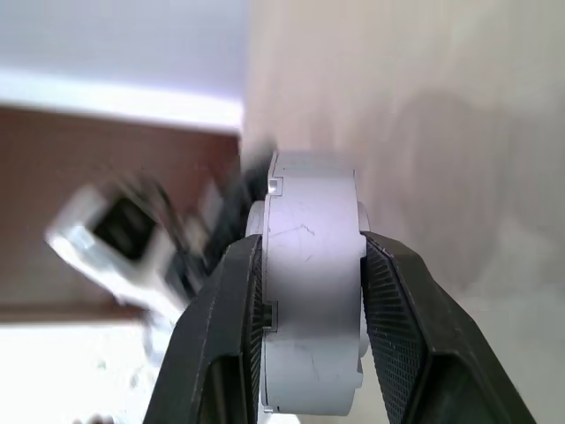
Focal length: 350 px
### Need depth of pixel (290, 273) from the camera.
8.5 cm

### Quick sanity check: pixel (167, 367) more than 4.4 cm out from the camera?
yes

### Estimate how far from the lens pixel (335, 196) is.
9.5 cm

### Distance from pixel (290, 273) to pixel (335, 196)?
2.5 cm

### Pixel (392, 294) and pixel (287, 186): which of them is farther from the lens?
pixel (287, 186)

### how far is it pixel (287, 186) to pixel (394, 301)
4.3 cm

### Tell me the distance from the viewpoint to pixel (394, 301).
7.0 cm

